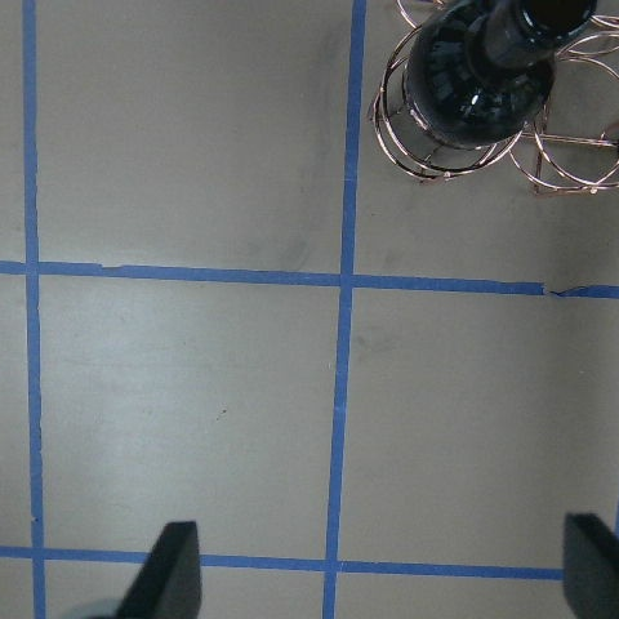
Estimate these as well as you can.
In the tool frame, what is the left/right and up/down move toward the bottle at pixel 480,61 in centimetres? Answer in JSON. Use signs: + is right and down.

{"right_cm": 5.2, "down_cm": -15.8}

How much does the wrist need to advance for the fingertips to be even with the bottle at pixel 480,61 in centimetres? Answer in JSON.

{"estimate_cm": 11.5}

